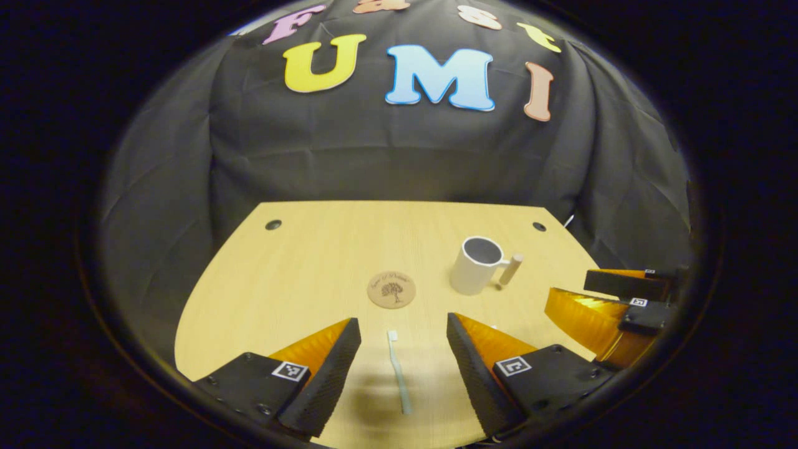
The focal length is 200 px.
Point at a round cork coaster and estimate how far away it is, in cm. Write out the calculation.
Location: (391, 285)
Opposite edges: (367, 289), (415, 289)
Apparent span = 415 - 367 = 48 px
Physical span ~ 9.2 cm
Distance from the camera = focal length * physical span / apparent span = 200 * 9.2 / 48 = 38.3 cm
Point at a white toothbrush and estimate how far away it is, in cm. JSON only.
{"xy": [391, 332], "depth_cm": 28.3}
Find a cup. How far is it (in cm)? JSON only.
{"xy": [480, 250], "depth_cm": 37.6}
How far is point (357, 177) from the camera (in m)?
0.738
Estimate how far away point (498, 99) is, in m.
0.564
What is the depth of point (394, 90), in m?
0.561
